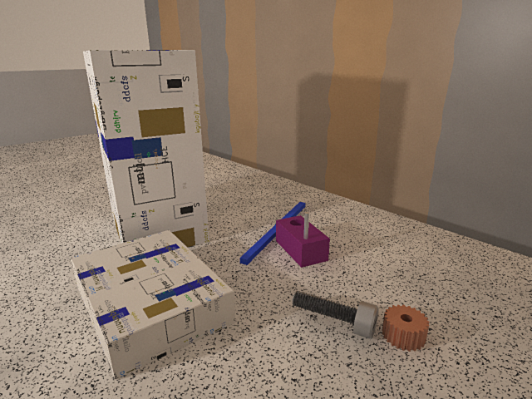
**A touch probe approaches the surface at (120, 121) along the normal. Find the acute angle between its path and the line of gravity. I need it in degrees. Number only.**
90

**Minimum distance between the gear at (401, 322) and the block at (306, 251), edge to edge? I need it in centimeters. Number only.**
12.0

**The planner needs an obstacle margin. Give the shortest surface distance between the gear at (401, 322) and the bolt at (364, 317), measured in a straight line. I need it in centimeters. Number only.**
0.5

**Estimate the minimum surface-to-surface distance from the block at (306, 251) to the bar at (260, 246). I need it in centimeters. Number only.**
0.5

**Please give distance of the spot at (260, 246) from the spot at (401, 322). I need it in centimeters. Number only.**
20.5

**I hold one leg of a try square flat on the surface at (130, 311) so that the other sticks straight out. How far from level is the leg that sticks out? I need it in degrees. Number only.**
90

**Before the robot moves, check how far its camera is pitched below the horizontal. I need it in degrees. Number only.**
22

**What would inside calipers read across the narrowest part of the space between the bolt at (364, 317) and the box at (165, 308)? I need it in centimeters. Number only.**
5.6

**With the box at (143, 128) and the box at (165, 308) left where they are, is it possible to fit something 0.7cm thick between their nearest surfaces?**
yes

